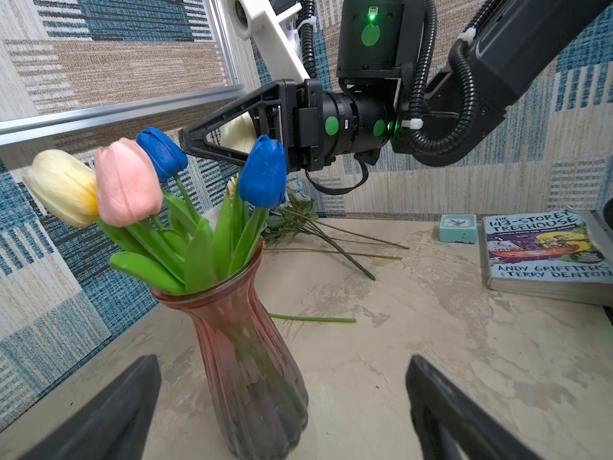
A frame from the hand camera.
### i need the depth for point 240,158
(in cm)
Roughly 20.1 centimeters.

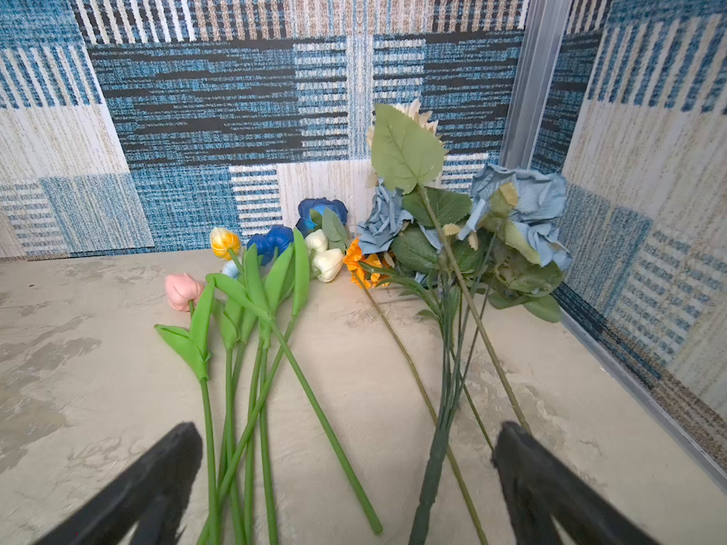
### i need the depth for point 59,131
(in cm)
Roughly 39.1 centimeters.

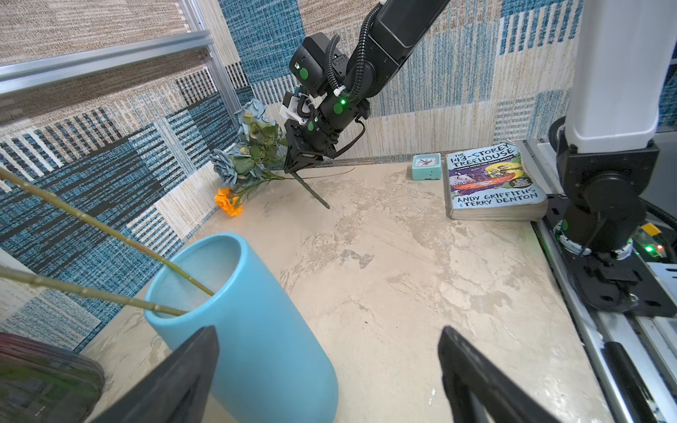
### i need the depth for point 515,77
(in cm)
Roughly 49.1 centimeters.

